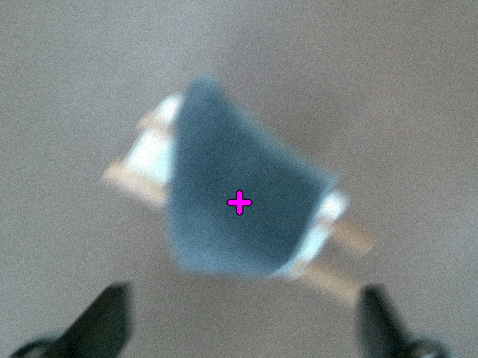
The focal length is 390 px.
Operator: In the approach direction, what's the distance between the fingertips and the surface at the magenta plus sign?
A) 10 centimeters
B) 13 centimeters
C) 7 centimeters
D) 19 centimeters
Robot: B
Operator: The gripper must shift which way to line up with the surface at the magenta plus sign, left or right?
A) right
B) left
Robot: B
